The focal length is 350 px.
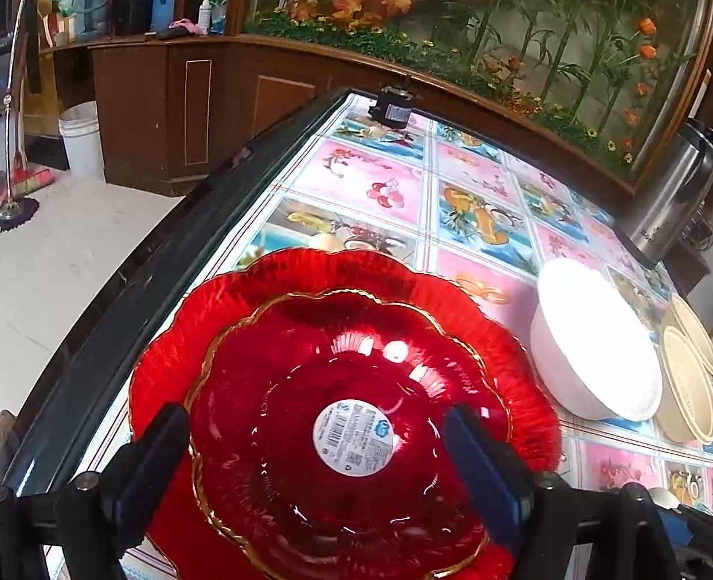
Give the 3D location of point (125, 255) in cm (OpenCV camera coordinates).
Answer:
(-85.6, -14.3, 111.2)

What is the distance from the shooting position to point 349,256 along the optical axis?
0.665 ft

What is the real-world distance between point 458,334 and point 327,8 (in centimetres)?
130.7

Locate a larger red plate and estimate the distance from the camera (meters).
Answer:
(341, 276), 0.197 meters

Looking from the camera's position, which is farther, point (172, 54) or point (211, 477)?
point (172, 54)

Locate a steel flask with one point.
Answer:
(674, 190)

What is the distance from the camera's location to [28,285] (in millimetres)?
883

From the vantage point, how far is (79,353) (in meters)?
0.153

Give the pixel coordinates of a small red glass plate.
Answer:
(347,473)

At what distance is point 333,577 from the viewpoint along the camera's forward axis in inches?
4.05

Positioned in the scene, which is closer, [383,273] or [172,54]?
[383,273]

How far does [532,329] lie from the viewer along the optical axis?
24.8 cm

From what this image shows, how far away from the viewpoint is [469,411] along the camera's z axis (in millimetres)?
104

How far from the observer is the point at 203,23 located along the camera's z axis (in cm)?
97.8

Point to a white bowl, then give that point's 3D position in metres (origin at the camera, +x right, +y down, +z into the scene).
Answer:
(594, 345), at (0.221, 0.047, 0.269)

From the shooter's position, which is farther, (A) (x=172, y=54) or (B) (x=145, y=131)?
(B) (x=145, y=131)

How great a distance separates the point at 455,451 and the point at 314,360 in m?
0.101

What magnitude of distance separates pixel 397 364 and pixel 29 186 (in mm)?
2060

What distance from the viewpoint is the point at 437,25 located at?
3.267 ft

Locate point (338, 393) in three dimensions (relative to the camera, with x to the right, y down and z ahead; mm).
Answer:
(-9, 54, 179)

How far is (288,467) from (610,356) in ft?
0.948
